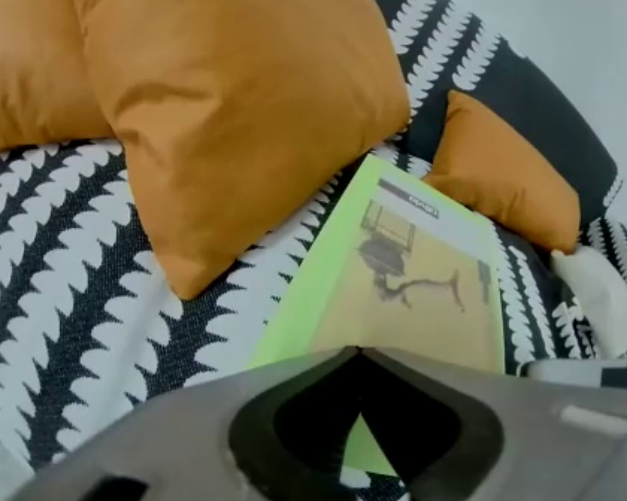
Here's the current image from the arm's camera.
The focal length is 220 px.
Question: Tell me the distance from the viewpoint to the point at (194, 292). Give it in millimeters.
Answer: about 133 mm

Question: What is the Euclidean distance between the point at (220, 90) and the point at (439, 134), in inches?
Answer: about 15 in

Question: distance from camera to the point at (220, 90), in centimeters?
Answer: about 10 cm

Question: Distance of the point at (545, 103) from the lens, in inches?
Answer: about 10 in

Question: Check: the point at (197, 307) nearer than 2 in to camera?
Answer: no

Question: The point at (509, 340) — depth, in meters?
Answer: about 0.16 m

